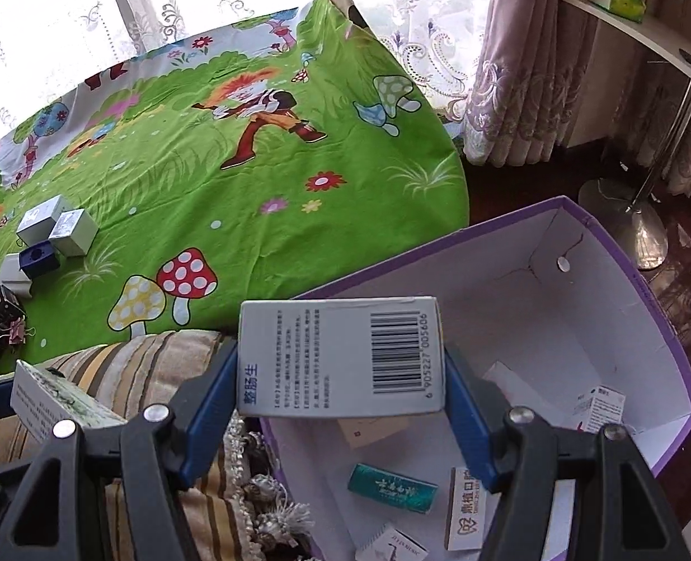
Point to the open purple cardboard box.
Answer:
[672, 354]

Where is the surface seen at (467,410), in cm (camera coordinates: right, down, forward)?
(3.3, 3.6, 8.6)

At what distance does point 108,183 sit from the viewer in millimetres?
361

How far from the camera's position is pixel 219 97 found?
445 millimetres

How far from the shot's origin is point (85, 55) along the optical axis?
0.505 meters

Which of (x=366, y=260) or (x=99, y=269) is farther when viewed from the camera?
(x=99, y=269)

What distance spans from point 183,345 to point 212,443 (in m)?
0.150

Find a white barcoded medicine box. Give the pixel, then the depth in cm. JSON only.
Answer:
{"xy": [342, 357], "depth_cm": 10.7}

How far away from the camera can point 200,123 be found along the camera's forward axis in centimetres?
40.4

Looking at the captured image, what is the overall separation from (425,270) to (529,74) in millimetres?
824

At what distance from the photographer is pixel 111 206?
1.098 feet

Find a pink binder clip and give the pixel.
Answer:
(17, 332)

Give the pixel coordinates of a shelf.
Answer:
[672, 41]

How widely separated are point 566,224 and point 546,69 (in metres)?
0.749

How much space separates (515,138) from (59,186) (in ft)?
3.826

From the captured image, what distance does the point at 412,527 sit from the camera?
23.4 centimetres

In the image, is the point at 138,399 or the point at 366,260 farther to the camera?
the point at 366,260

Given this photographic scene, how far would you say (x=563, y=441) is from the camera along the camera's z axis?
0.221 ft

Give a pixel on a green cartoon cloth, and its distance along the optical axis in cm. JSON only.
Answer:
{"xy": [224, 159], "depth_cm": 34.4}

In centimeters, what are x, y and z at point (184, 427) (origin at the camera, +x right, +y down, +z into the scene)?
(-3.9, 3.6, 7.2)

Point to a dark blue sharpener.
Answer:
(37, 259)

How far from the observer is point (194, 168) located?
0.350m

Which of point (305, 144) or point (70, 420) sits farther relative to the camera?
point (305, 144)
